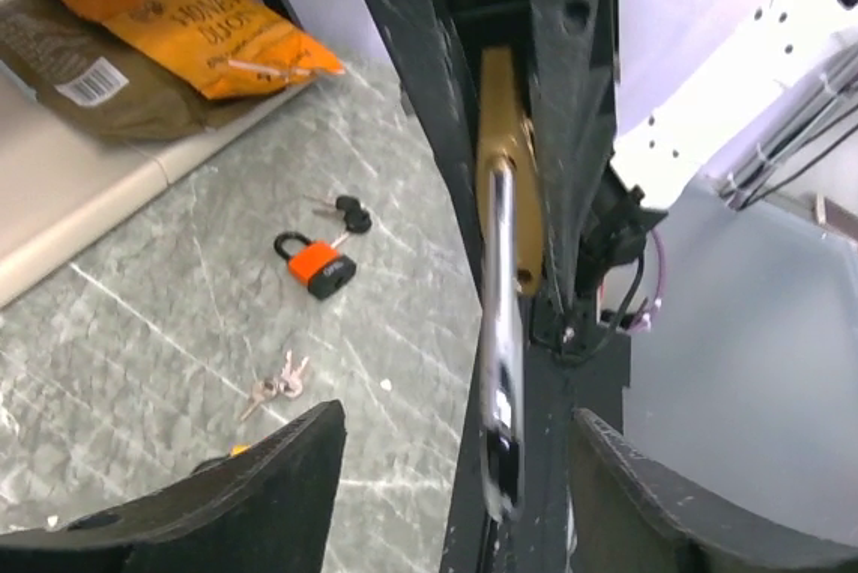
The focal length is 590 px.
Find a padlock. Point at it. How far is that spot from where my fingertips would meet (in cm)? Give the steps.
Where the fingertips would meet: pixel (455, 419), depth ≈ 14.9 cm
Padlock: pixel (319, 266), depth ≈ 50.6 cm
Ahead = object depth - fingertip depth = 50.6 - 14.9 = 35.7 cm
Right of the fingertips ≈ -13.1 cm
Down from the fingertips ≈ -8.9 cm
Distance = sqrt(ahead^2 + right^2 + down^2) = sqrt(35.7^2 + (-13.1)^2 + (-8.9)^2) = 39.1 cm
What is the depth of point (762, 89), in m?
0.426
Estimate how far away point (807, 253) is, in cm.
83.9
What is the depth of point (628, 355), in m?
0.607
